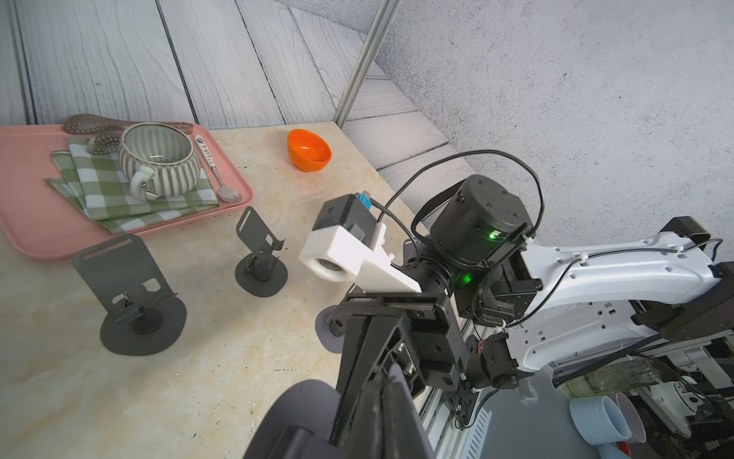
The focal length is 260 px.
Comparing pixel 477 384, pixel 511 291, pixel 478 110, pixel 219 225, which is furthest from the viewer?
pixel 478 110

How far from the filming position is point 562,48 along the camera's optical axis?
1.734 feet

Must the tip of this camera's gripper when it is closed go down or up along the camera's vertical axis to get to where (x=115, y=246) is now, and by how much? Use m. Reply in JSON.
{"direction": "up", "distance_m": 0.048}

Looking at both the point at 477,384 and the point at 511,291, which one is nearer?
the point at 511,291

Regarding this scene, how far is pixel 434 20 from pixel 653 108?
491 mm

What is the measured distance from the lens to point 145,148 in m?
0.40

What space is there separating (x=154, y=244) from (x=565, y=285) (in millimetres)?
552

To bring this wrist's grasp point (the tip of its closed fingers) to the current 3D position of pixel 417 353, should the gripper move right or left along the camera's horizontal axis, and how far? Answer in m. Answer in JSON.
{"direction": "right", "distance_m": 0.031}

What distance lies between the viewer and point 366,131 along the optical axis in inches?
33.48

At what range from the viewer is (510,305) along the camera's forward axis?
10.30 inches

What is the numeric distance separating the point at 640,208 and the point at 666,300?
374mm

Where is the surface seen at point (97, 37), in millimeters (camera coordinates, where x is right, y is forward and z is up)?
(-406, 376, 282)

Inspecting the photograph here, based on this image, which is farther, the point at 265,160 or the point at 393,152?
the point at 393,152

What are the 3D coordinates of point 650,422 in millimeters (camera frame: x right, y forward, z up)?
(984, 914, -595)

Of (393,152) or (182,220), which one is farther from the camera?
(393,152)

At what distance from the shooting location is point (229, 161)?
0.54 metres

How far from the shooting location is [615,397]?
0.70 metres

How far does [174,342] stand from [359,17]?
771 millimetres

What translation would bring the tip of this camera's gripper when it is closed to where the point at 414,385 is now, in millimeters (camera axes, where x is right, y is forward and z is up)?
(29, 100, -50)

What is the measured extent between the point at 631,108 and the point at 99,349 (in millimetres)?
929

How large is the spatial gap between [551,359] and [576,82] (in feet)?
1.71

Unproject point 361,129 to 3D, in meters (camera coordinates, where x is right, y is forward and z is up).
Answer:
(-0.049, 0.858, 0.357)

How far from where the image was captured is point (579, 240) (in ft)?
2.08

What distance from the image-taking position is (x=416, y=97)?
0.73 m

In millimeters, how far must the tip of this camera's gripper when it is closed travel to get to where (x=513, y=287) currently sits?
215

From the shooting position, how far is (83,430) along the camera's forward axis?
0.884 feet

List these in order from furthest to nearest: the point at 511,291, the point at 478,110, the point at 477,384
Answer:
the point at 478,110
the point at 477,384
the point at 511,291
